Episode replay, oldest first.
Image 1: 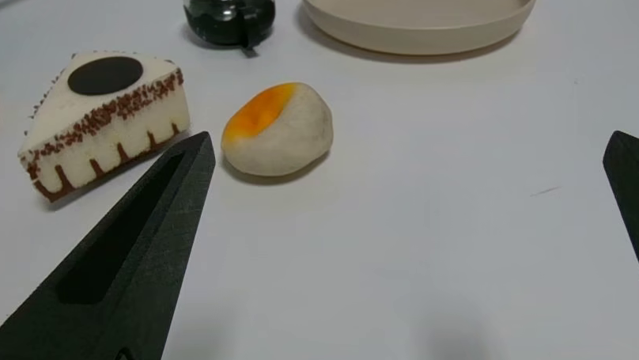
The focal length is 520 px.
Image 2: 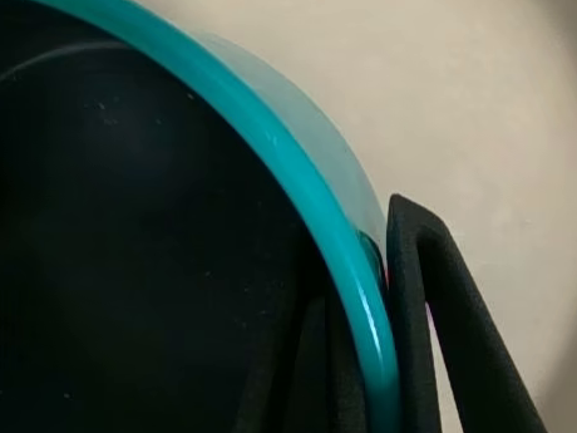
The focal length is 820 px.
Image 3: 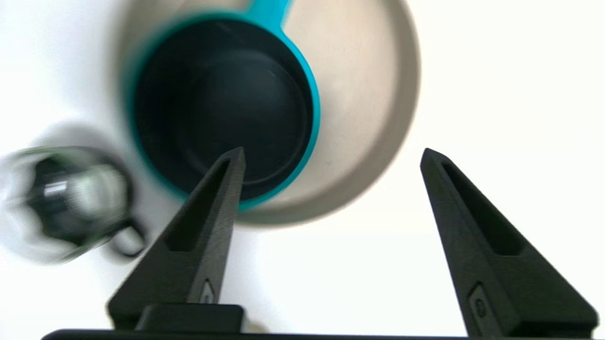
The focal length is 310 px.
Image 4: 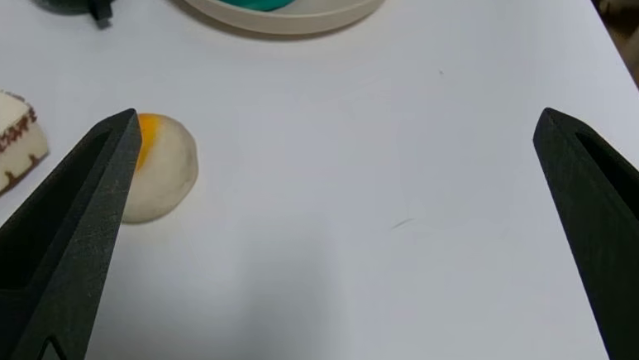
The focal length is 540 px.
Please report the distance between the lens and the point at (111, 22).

39.5 centimeters from the camera.

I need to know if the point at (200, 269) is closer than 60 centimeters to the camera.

Yes

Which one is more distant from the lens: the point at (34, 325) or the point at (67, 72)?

The point at (67, 72) is further away.

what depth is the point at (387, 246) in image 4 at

The depth is 32.9 centimeters.

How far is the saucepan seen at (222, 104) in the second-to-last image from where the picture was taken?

It's roughly 23.7 centimeters from the lens.

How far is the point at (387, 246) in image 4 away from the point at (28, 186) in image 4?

~22.0 centimeters

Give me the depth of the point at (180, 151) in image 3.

I'd say 23.2 centimeters.

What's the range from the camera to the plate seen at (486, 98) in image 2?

The camera is 24.7 centimeters from the plate seen at (486, 98) in image 2.

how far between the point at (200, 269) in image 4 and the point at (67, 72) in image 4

Around 17.7 centimeters, point to point.

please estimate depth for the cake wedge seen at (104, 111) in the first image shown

Maybe 28.4 centimeters.

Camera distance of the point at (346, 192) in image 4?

I'd estimate 34.5 centimeters.

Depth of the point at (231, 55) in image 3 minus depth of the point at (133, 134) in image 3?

That's about 3.8 centimeters.

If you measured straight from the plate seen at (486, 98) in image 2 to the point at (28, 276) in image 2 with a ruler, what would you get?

My estimate is 15.5 centimeters.

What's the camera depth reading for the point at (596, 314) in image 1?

22.0 centimeters.

